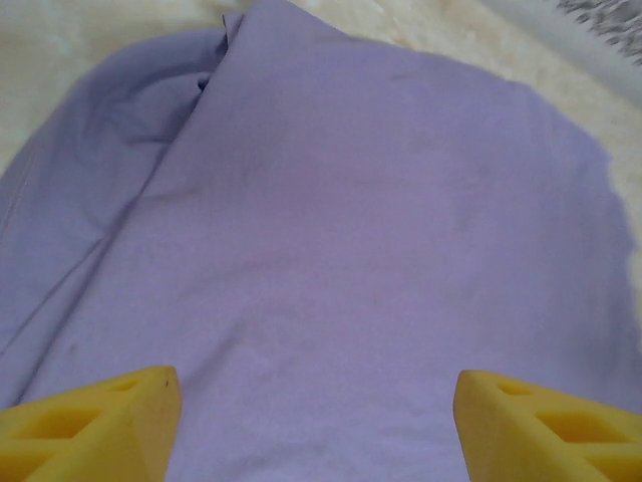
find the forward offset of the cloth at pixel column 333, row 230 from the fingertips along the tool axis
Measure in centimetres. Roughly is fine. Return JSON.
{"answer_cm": 21}
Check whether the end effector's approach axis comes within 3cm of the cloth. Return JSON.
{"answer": false}
